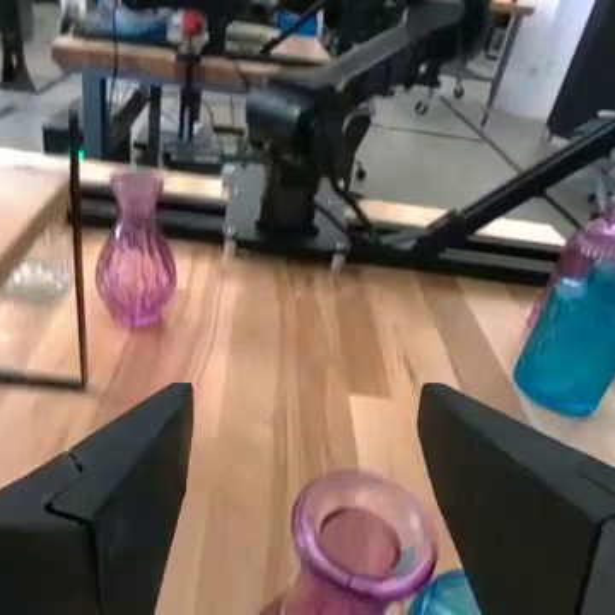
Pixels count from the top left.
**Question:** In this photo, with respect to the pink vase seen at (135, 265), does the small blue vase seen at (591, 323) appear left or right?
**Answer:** right

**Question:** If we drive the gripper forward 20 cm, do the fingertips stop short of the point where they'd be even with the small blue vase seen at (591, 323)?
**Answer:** yes

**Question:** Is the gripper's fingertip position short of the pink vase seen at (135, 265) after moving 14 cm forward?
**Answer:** yes

